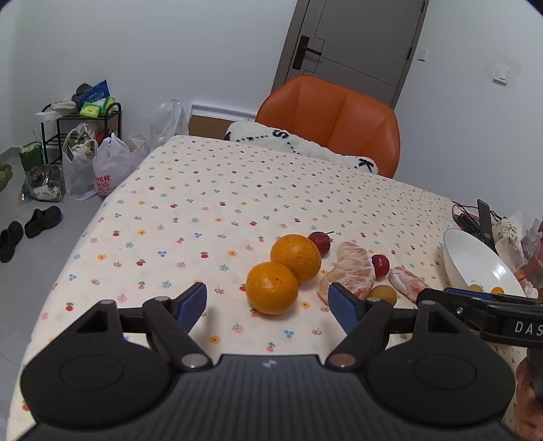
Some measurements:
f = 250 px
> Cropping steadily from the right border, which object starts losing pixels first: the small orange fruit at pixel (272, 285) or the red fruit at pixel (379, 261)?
The red fruit.
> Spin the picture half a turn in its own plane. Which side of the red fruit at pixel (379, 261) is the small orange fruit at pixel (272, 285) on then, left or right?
Right.
